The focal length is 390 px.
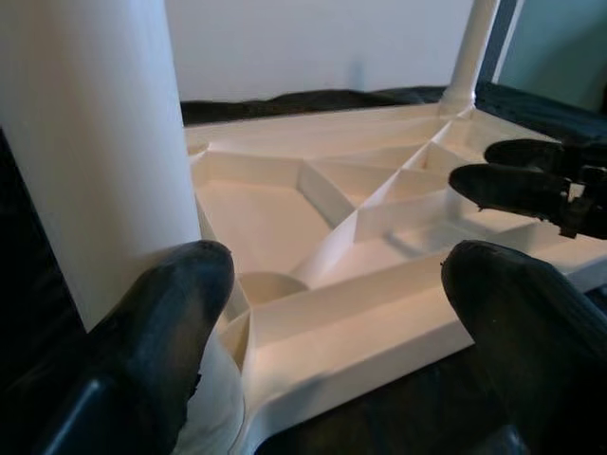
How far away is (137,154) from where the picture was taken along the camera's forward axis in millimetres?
77

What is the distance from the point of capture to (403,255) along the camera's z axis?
26.8 cm

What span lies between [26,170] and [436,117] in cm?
47.9

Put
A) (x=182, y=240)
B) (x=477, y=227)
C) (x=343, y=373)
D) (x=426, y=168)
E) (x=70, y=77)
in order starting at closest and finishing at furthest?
(x=70, y=77), (x=182, y=240), (x=343, y=373), (x=477, y=227), (x=426, y=168)

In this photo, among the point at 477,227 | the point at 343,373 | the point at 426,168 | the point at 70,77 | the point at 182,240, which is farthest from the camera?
the point at 426,168

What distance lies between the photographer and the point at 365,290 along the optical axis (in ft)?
0.69

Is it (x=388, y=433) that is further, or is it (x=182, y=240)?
(x=388, y=433)

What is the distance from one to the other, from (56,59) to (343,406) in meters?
0.18

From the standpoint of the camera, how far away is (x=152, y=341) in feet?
0.20

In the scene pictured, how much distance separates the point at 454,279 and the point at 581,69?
1.10m

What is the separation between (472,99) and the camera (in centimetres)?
49.5

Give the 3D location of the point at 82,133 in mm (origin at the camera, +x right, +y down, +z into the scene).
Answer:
(-42, -17, 70)

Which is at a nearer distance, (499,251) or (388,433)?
(499,251)

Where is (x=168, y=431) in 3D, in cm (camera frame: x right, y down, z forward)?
(-2.6, 3.7, 6.8)

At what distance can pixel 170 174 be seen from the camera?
0.08 meters

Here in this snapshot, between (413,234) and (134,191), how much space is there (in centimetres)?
24.3

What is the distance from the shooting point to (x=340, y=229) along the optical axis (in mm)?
256

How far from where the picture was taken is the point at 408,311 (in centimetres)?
21.3

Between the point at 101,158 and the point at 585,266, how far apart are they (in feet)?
0.90

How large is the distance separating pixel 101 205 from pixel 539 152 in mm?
291

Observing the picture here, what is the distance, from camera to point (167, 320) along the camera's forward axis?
0.07 meters

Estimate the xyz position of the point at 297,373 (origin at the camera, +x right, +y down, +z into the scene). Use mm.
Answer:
(-6, 66, 174)

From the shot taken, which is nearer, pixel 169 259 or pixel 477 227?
pixel 169 259
